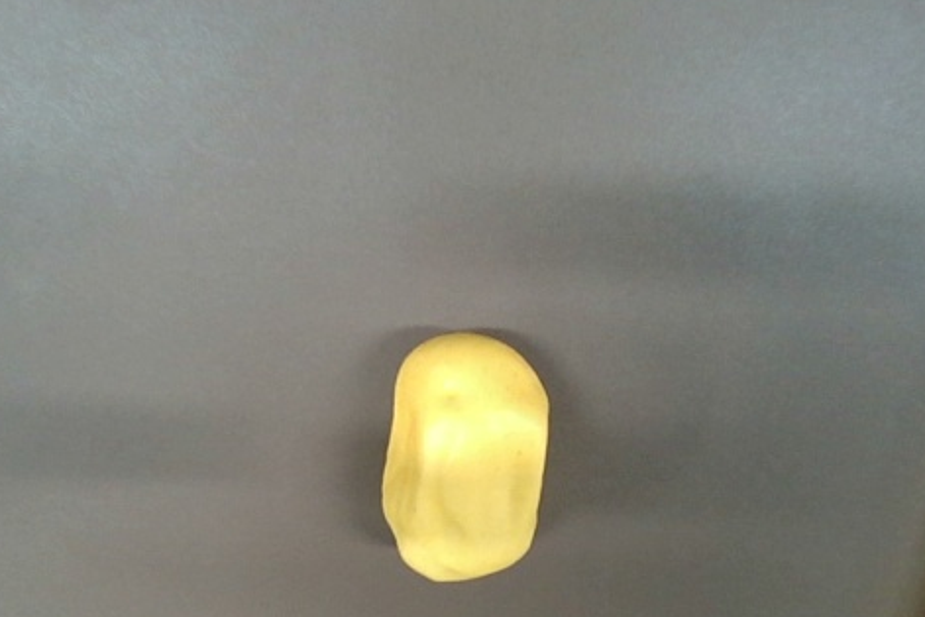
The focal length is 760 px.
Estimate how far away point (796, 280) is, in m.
0.260
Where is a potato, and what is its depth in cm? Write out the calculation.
Pixel: (466, 456)
Endpoints: (450, 581), (482, 334)
Size in pixels = sqrt((482 - 450)^2 + (581 - 334)^2) = 249 px
Physical size ≈ 8.7 cm
Depth = focal length * physical size / size in pixels = 760 * 8.7 / 249 = 26.6 cm
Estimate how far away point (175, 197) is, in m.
0.261
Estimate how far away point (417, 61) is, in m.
0.244
